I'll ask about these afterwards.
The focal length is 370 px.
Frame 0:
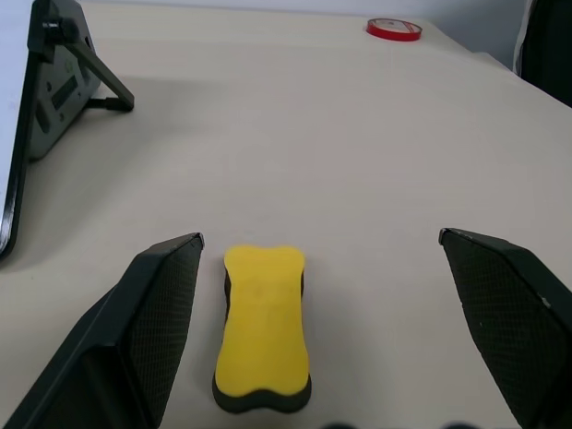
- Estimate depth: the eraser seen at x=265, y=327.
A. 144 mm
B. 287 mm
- A.
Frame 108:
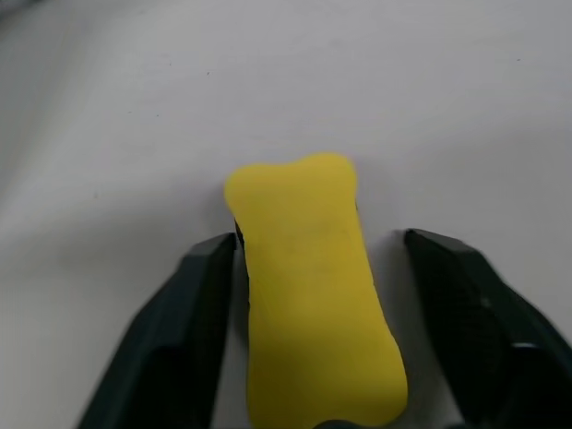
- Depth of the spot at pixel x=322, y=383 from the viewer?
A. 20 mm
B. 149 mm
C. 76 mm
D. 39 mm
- C.
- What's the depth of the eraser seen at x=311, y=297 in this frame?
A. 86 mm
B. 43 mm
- A.
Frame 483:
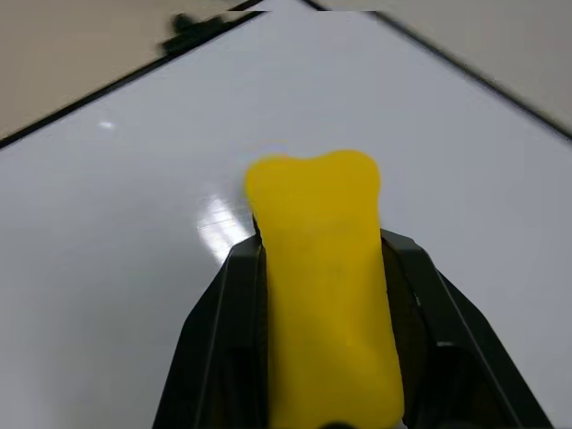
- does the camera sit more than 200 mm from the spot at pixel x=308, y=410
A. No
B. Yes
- A.
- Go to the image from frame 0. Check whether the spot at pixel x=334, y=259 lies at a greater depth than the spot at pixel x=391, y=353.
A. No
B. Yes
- B.
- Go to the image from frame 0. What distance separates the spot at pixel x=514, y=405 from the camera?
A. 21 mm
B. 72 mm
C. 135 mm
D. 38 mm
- B.
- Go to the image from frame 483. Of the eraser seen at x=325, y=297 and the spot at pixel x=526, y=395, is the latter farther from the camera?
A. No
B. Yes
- A.
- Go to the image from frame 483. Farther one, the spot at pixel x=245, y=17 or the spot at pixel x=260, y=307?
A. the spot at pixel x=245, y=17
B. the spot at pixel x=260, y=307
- A.
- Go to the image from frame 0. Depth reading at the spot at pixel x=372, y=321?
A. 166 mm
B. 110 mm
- A.
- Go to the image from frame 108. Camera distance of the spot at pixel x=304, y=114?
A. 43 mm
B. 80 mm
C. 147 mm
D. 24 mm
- C.
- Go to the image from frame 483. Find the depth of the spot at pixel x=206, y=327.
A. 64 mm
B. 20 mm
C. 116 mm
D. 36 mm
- A.
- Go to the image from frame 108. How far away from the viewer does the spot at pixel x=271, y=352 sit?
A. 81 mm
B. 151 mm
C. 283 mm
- A.
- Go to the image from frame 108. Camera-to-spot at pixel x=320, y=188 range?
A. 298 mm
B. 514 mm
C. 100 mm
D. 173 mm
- C.
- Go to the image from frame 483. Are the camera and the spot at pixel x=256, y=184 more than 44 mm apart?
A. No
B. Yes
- B.
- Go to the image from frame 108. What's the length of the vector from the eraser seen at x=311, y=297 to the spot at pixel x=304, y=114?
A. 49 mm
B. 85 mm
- B.
